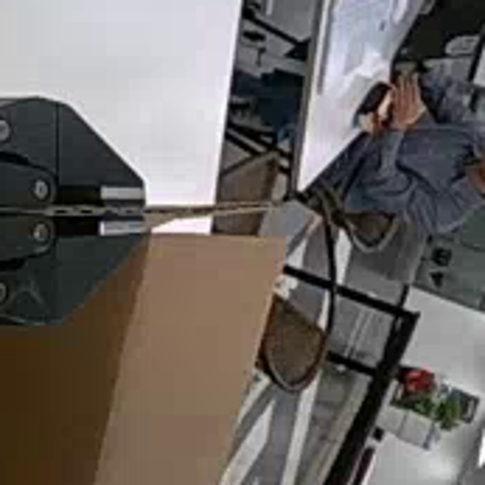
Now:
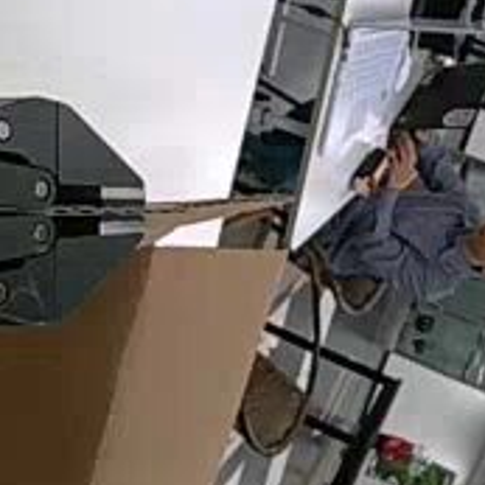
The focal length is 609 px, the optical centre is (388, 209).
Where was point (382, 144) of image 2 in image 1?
[385, 78]
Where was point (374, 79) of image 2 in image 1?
[371, 11]
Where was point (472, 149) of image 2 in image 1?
[480, 79]
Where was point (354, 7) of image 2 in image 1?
out of view
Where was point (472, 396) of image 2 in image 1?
out of view
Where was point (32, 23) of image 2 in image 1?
out of view
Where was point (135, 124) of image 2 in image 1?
[111, 71]
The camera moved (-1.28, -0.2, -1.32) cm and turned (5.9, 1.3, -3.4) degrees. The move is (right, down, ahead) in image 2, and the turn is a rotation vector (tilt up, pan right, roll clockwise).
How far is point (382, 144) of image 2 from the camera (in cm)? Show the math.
Match in image 1: (385, 78)
Lens distortion: small
Corrected for the turn = (385, 78) rotated by (-5.9, -1.3, 3.4) degrees = (377, 142)
Shift in x = 377 - 382 = -5 px, too small to triangulate
Depth by eye ~ 155.9 cm
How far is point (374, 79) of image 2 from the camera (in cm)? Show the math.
Match in image 1: (371, 11)
Lens distortion: small
Corrected for the turn = (371, 11) rotated by (-5.9, -1.3, 3.4) degrees = (367, 77)
Shift in x = 367 - 374 = -7 px, too small to triangulate
Depth by eye ~ 125.8 cm
